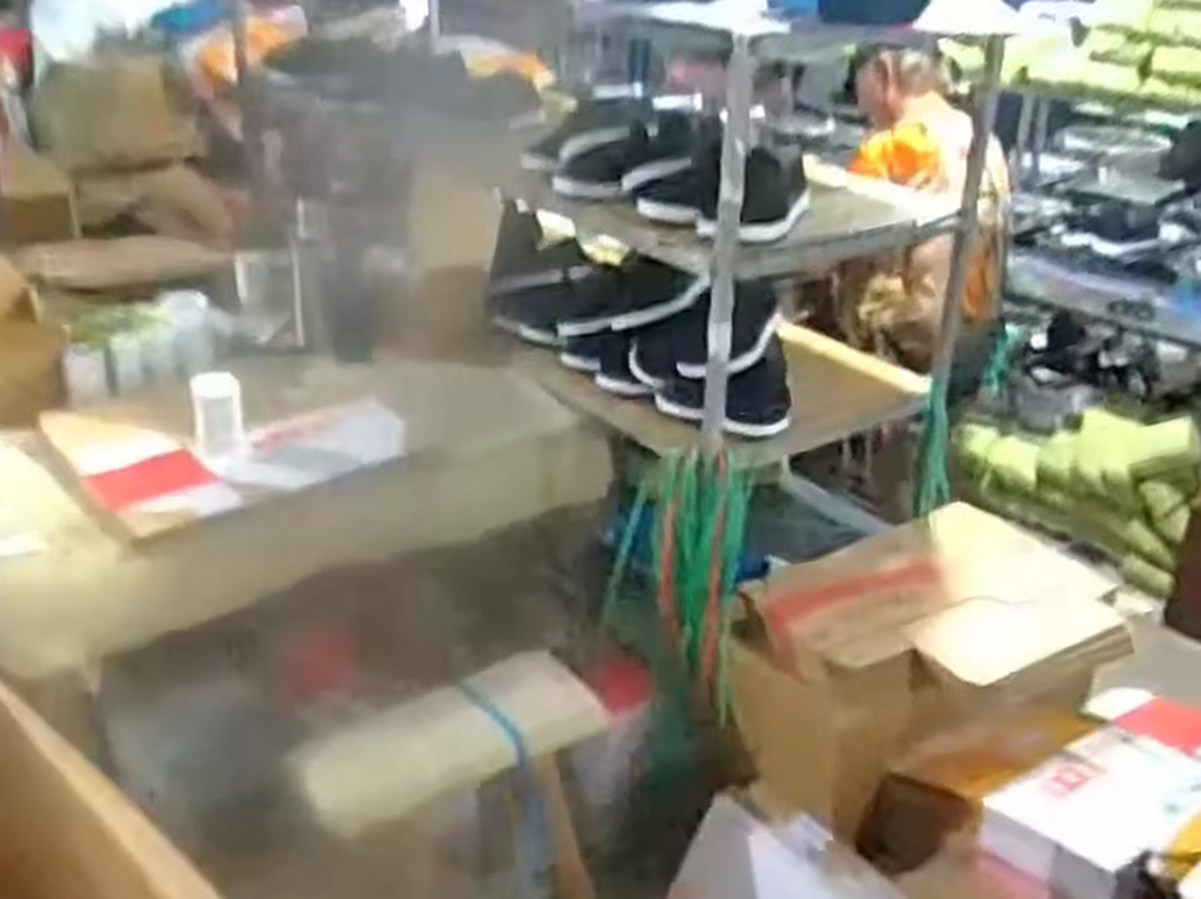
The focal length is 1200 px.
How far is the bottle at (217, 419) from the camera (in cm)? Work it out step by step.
Edges: (213, 370), (222, 456)
True size ≈ 12.0 cm
Apparent size = √((222 − 213)² + (456 − 370)²) = 86 px
Distance = focal length × true size ÷ apparent size = 1200 × 12.0 ÷ 86 = 167.4 cm
